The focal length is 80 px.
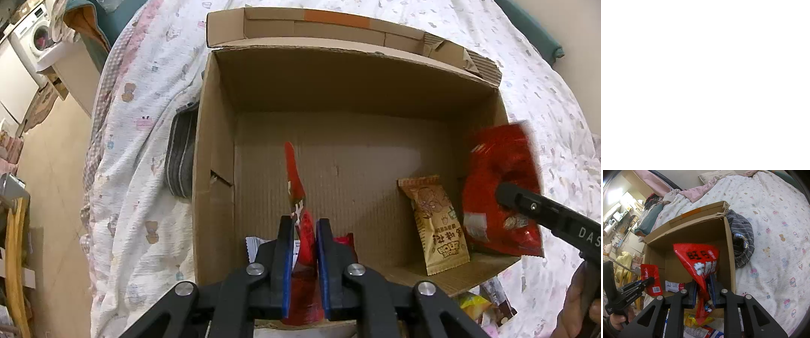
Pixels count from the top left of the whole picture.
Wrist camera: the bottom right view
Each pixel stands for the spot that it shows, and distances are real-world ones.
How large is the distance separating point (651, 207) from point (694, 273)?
3.018ft

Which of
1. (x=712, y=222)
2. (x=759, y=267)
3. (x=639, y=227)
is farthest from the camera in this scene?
(x=639, y=227)

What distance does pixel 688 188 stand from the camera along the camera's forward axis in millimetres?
983

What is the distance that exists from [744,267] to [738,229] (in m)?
0.107

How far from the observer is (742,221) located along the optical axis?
212 millimetres

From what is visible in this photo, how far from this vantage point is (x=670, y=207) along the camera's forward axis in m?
0.505

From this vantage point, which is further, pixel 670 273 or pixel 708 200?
pixel 708 200

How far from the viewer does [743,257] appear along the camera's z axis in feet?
0.578

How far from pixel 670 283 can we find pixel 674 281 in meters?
0.019

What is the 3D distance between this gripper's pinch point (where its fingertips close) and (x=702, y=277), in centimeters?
4.3

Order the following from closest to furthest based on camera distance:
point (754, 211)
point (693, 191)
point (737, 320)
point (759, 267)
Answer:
point (737, 320) → point (759, 267) → point (754, 211) → point (693, 191)

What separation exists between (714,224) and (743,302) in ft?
0.487

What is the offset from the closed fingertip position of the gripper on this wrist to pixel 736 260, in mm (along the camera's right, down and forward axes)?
(83, -26, 63)

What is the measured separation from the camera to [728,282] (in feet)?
0.623

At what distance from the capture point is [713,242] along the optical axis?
24.1 cm

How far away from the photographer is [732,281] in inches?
4.31

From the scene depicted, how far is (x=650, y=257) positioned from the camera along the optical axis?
254mm

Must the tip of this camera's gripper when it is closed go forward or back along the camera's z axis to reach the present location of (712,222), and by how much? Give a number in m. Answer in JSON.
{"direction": "forward", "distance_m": 0.021}

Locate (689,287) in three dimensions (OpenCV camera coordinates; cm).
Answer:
(-1.6, 3.7, 8.8)

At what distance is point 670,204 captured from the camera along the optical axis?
52.0 centimetres

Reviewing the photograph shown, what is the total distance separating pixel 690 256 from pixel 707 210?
275mm

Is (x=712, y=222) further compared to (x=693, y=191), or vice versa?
(x=693, y=191)

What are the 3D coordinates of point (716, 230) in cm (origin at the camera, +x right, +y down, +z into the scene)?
(3.2, -6.0, 18.1)

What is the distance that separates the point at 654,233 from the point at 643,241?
0.798 meters

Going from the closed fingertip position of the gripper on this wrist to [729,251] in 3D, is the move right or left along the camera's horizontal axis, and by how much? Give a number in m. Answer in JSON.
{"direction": "right", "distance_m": 0.041}

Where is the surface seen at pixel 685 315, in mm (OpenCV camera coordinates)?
(-41, 141, 147)
